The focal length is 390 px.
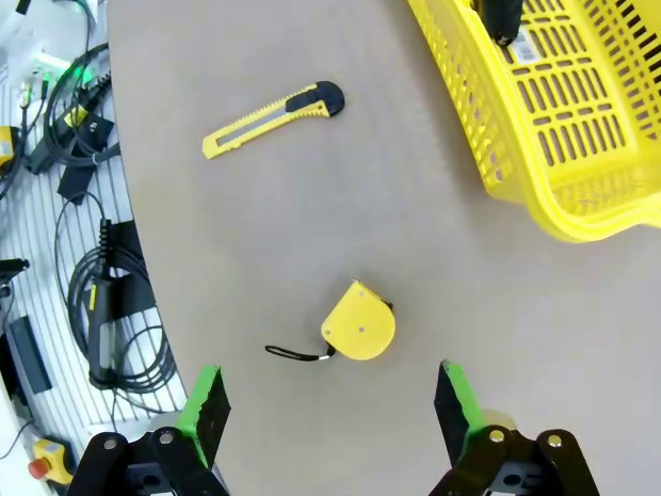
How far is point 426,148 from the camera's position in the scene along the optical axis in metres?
0.34

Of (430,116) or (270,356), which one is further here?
(270,356)

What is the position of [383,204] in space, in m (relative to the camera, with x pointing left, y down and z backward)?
(-0.047, -0.039, -0.346)

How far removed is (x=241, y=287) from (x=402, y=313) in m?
0.15

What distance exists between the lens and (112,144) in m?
0.55

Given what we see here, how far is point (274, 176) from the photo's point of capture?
36.0 cm

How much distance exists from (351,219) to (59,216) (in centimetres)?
53.8

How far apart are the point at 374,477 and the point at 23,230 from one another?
726 millimetres

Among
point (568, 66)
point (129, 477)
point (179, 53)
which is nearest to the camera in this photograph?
point (129, 477)

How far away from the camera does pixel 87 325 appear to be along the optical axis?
55.5 cm

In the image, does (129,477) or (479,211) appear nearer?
(129,477)

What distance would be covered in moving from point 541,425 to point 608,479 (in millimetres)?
148

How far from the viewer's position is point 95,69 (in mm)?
542

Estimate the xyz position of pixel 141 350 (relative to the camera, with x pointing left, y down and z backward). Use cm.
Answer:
(29.6, 15.9, -54.2)

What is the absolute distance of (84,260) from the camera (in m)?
0.54

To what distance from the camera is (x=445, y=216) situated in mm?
338

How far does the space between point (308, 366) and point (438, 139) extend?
0.24 metres

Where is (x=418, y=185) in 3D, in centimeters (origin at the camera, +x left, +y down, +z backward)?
(-7.9, -5.7, -34.1)

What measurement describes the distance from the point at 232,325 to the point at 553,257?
31.7 centimetres

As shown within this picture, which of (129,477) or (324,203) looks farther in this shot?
(324,203)

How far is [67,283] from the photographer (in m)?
0.56

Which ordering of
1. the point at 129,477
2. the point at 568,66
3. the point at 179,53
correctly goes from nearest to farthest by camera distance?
the point at 129,477 → the point at 568,66 → the point at 179,53

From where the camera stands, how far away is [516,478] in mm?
82
